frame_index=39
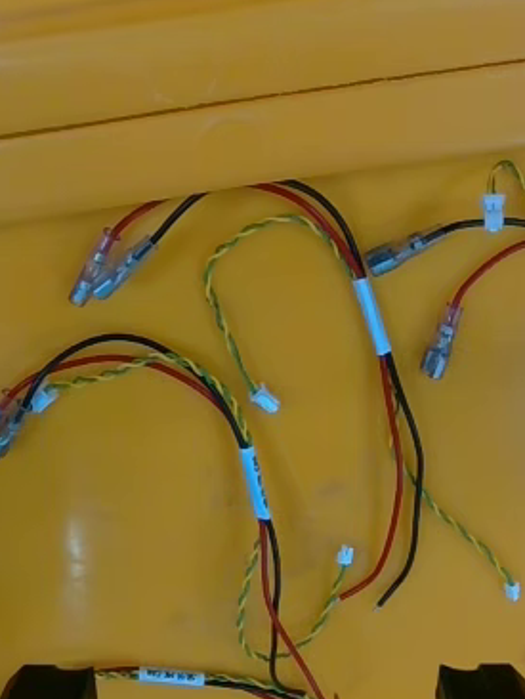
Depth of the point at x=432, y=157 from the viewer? About 13.5 centimeters
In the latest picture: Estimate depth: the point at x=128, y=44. About 12.5 centimeters
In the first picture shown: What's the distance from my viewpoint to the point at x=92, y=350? About 21.8 centimeters
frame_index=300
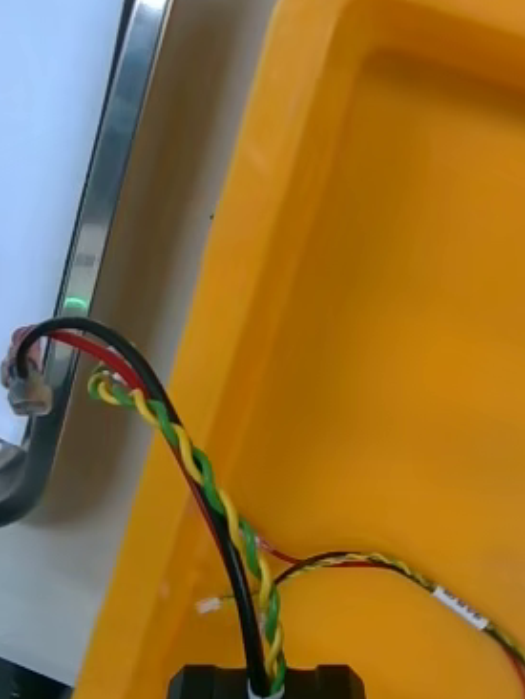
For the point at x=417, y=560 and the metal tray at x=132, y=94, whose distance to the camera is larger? The point at x=417, y=560
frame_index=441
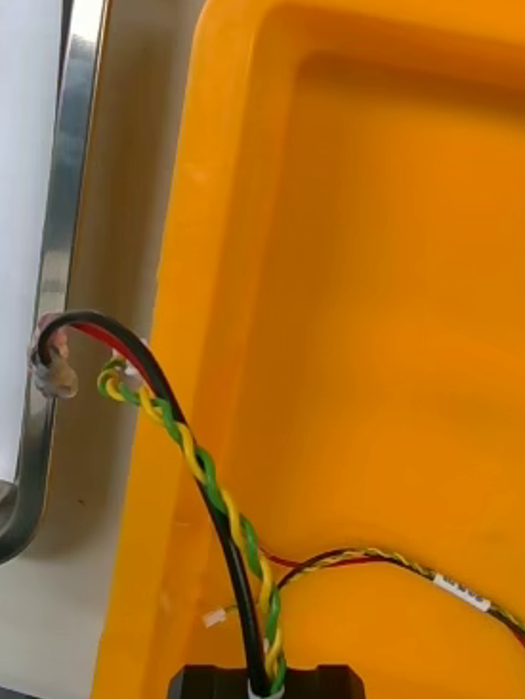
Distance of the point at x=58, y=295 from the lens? About 25.7 centimeters
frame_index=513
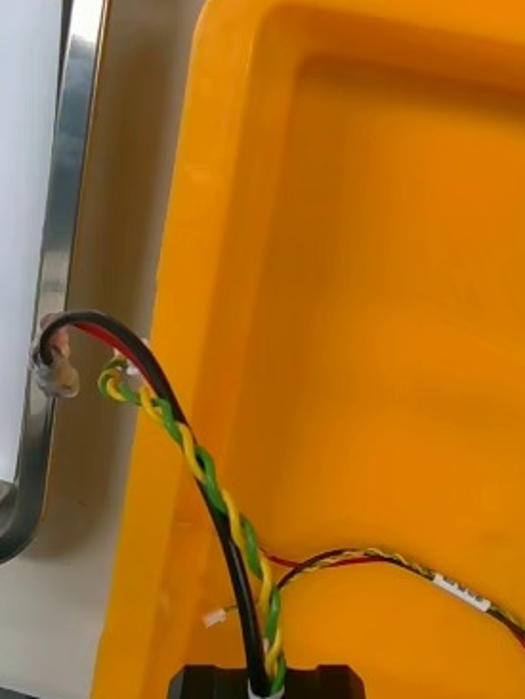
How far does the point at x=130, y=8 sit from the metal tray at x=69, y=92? About 4.5 centimeters
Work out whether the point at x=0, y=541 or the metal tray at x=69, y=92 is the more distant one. The point at x=0, y=541
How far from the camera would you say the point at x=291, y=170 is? About 26.0 centimeters
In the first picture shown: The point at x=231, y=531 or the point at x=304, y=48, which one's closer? The point at x=304, y=48
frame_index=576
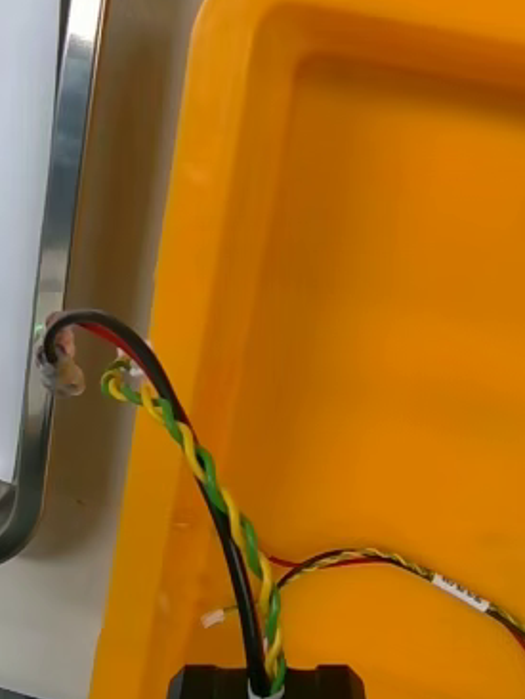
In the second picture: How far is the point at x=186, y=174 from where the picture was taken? About 26.7 centimeters
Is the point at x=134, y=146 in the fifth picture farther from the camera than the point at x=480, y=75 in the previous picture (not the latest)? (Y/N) Y
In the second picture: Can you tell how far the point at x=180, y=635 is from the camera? About 30.2 centimeters
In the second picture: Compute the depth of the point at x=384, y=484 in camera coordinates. About 27.9 centimeters
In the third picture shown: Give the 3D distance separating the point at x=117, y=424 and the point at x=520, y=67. About 19.1 centimeters
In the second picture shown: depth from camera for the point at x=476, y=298 About 25.7 centimeters
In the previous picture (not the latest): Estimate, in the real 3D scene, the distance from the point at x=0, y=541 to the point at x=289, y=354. About 12.8 centimeters
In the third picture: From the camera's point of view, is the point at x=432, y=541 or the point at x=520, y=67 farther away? The point at x=432, y=541
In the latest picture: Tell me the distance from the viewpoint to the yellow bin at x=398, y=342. About 26.8 centimeters
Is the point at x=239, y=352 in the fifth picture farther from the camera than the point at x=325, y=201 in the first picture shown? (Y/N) Y
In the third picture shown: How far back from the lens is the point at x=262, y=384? About 28.0 centimeters
